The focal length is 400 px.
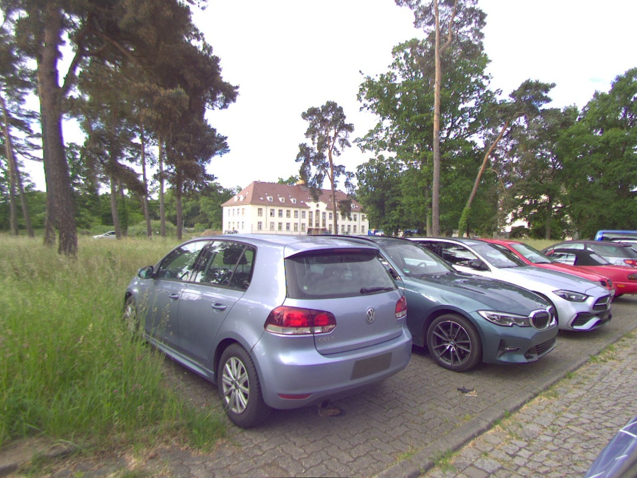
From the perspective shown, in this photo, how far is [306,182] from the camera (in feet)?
198

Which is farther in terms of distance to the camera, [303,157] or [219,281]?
[303,157]

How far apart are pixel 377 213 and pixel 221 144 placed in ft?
232

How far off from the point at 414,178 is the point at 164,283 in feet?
165

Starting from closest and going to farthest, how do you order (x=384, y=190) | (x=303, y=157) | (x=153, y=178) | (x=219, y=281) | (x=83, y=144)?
(x=219, y=281), (x=153, y=178), (x=83, y=144), (x=303, y=157), (x=384, y=190)

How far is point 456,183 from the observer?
4873cm

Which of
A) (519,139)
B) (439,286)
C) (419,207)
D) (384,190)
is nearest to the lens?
(439,286)

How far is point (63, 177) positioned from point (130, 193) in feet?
8.52

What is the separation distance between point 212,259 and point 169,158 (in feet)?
16.2

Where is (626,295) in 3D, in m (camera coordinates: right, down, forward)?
(7.41, 1.30, 9.60)

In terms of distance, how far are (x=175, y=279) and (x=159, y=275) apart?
0.35 m

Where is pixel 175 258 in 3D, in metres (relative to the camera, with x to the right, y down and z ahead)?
(-1.54, 0.21, 4.25)

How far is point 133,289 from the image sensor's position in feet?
16.2

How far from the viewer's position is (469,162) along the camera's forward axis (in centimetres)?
5328

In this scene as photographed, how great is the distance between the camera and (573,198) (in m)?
55.2

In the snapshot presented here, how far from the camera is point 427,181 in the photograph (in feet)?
166

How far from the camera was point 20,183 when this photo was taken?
35.6m

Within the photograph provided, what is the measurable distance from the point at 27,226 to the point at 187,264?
40345mm

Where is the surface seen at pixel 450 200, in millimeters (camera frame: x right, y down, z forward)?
(16797, -4634, 50294)

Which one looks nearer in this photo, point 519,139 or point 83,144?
point 83,144

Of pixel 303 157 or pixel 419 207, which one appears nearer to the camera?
pixel 419 207

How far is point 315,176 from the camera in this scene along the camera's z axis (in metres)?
61.5

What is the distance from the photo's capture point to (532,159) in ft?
149
